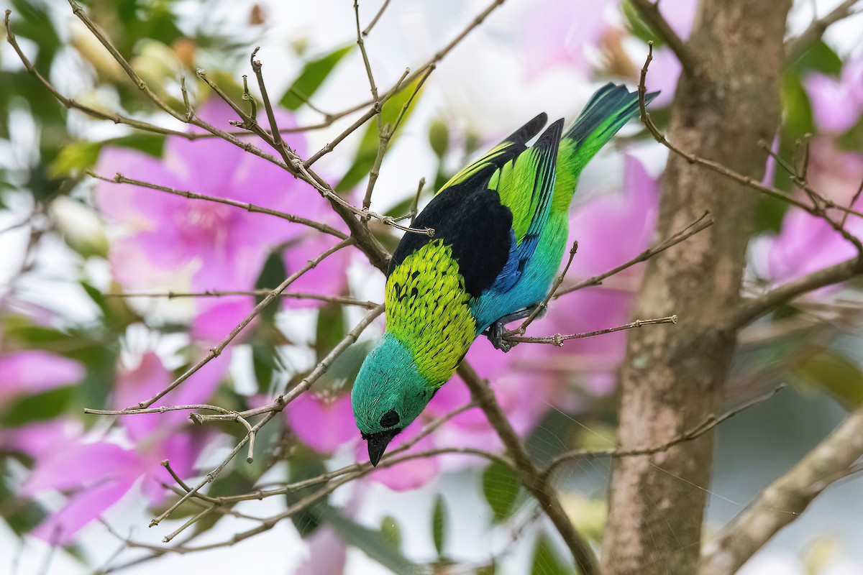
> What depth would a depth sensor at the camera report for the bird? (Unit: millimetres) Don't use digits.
Three hundred fifty-five millimetres.
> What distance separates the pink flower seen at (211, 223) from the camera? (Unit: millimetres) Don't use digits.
Four hundred seventy-seven millimetres.
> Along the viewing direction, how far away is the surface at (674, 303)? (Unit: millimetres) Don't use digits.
Four hundred seventy-three millimetres.
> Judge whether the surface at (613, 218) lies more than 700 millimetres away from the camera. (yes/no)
No.
